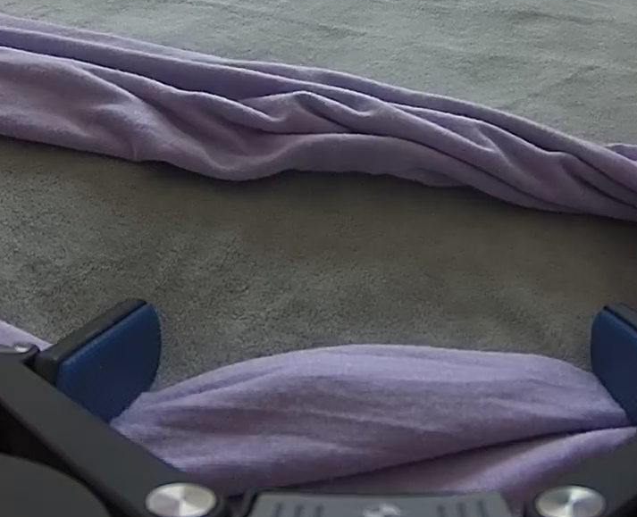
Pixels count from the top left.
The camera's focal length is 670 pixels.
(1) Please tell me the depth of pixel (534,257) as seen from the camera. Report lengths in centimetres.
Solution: 16.8 centimetres.
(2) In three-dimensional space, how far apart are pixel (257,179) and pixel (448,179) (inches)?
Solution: 2.1 inches.
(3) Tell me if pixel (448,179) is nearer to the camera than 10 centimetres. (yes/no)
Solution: No.
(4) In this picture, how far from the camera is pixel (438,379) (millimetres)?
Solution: 128 millimetres.
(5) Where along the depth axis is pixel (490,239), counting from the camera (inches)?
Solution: 6.8 inches.
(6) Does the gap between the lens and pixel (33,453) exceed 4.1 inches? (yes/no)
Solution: No.
